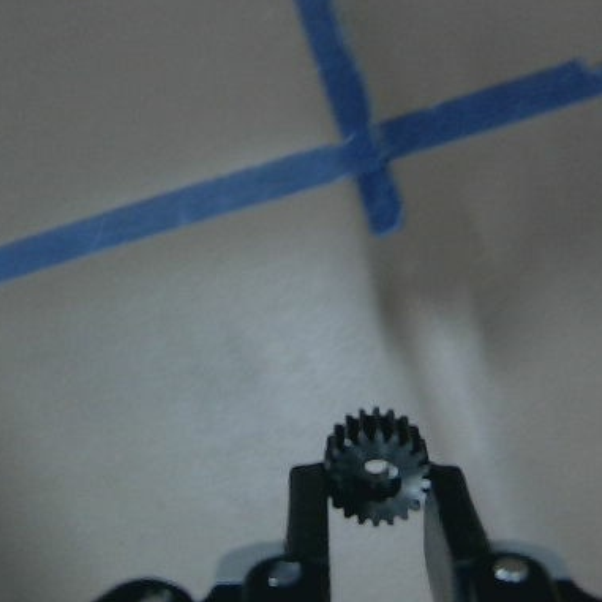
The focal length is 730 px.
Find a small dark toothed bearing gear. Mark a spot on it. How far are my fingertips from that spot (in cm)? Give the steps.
Where the fingertips would meet: pixel (376, 517), depth ≈ 16.0 cm
Small dark toothed bearing gear: pixel (375, 454), depth ≈ 14.8 cm
Forward = object depth − fingertip depth = 14.8 − 16.0 = -1.2 cm
Right of the fingertips ≈ -0.1 cm
Down from the fingertips ≈ -1.7 cm
Total distance = √(forward² + right² + down²) = √((-1.2)² + (-0.1)² + (-1.7)²) = 2.1 cm
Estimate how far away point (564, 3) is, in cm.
16.9
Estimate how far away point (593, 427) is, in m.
0.193
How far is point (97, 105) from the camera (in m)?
0.192
